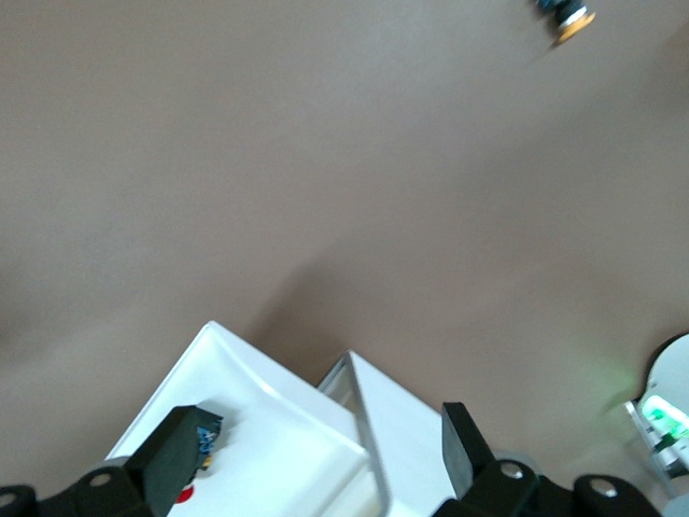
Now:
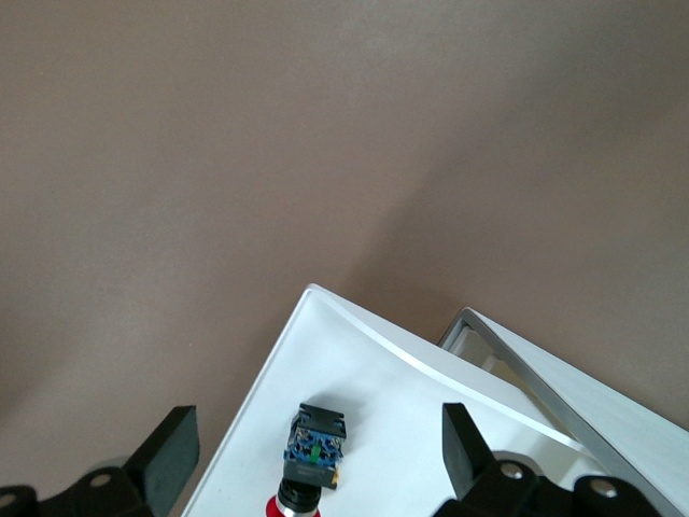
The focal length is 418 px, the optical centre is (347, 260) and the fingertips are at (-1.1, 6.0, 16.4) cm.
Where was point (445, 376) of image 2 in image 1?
[287, 400]
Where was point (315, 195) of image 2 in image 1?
[240, 248]
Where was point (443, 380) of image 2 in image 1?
[284, 403]
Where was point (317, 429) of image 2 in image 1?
[200, 425]
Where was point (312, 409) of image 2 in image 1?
[200, 411]
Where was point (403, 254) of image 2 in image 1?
[304, 302]
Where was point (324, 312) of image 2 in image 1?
[216, 342]
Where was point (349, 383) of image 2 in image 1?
[230, 395]
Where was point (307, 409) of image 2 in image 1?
[196, 410]
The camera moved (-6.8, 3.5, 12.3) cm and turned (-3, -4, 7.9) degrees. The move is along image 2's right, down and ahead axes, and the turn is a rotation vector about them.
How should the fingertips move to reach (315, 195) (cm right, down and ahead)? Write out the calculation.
Same point in image 1: (240, 248)
Lens distortion: small
Without the rotation = (240, 248) rotated by (3, 4, -7.9) degrees = (268, 239)
Shift in x = 268 - 315 = -47 px
Pixels from centre = 268 - 347 = -79 px
Depth = (focal length × move right - pixels from centre × move ahead) / shift = (418 × (-6.8) - (-79) × 12.3) / (-47) = (-2842.4 - (-971.7)) / (-47) = -1870.7 / (-47) = 39.8 cm
Right of the camera = (x - centre x) × depth / focal length = (315 - 347) × 39.8 / 418 = -3.0 cm
Down from the camera = (y - centre y) × depth / focal length = (195 - 260) × 39.8 / 418 = -6.2 cm
From the fingertips = (right, down, depth) - fingertips = (-3.0, -6.2, 39.8) - (-1.1, 6.0, 16.4) = (-1.9, -12.2, 23.4) cm
If I closed now, would that point be between the fingertips? no
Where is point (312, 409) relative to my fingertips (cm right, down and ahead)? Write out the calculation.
Same point in image 1: (200, 411)
Lens distortion: small
Without the rotation = (200, 411) rotated by (3, 4, -7.9) degrees = (254, 400)
Shift in x = 254 - 312 = -58 px
Pixels from centre = 254 - 347 = -93 px
Depth = (focal length × move right - pixels from centre × move ahead) / shift = (418 × (-6.8) - (-93) × 12.3) / (-58) = (-2842.4 - (-1143.9)) / (-58) = -1698.5 / (-58) = 29.3 cm
Right of the camera = (x - centre x) × depth / focal length = (312 - 347) × 29.3 / 418 = -2.5 cm
Down from the camera = (y - centre y) × depth / focal length = (409 - 260) × 29.3 / 418 = 10.4 cm
From the fingertips = (right, down, depth) - fingertips = (-2.5, 10.4, 29.3) - (-1.1, 6.0, 16.4) = (-1.4, 4.4, 12.9) cm
If I closed now, would that point be between the fingertips? no
